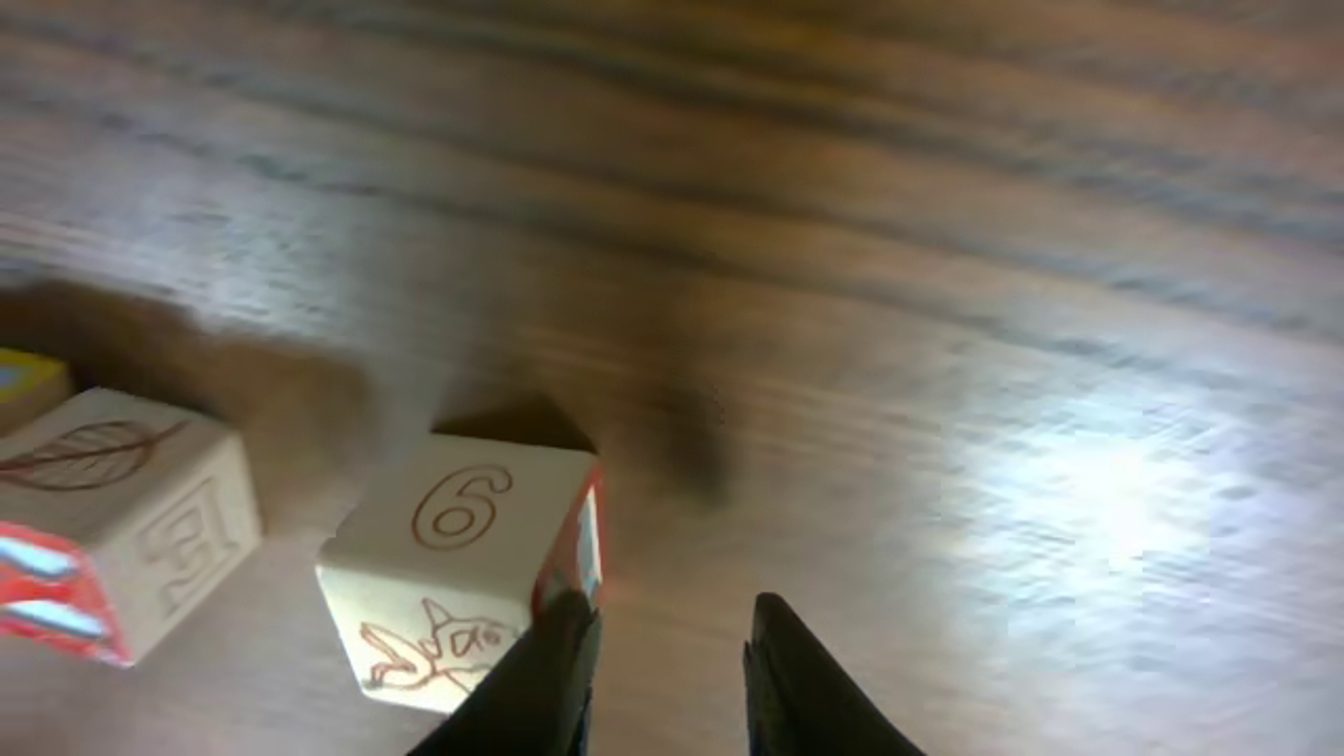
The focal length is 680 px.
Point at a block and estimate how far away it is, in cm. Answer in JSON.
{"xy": [129, 505], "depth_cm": 10.4}
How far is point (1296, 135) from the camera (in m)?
0.069
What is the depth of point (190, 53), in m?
0.089
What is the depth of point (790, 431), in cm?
9.9
